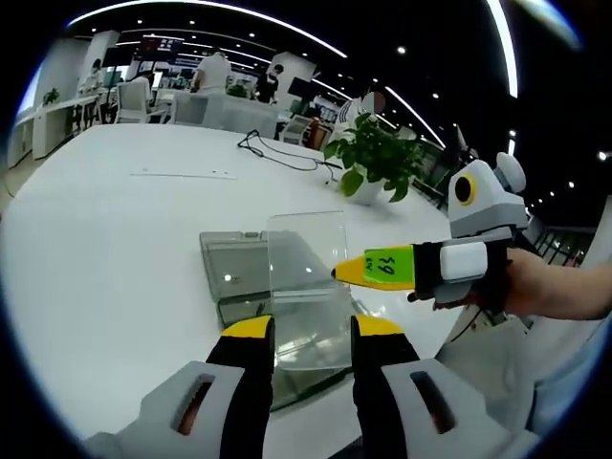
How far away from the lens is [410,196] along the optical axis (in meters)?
1.39

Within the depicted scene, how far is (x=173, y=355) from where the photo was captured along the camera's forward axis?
135mm

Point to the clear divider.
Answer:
[306,253]

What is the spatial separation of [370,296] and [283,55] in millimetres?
5872

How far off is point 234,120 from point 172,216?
3.004 ft

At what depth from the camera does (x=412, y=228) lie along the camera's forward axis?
75.0 cm

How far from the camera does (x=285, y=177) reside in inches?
24.94

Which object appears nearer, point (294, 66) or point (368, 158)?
point (368, 158)

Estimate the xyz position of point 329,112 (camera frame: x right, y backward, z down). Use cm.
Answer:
(49.3, -475.9, -310.4)

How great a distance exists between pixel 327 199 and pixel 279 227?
0.48 meters

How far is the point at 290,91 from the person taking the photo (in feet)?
10.40

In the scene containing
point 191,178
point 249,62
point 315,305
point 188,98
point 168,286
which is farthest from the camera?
point 249,62

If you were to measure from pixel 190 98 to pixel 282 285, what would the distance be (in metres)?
1.85

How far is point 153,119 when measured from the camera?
4.367ft

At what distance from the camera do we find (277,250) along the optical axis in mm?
144

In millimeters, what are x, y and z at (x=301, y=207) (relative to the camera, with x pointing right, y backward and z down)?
(-23, -500, -50)

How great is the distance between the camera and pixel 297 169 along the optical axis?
2.490ft

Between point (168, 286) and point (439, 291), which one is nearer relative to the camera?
point (439, 291)
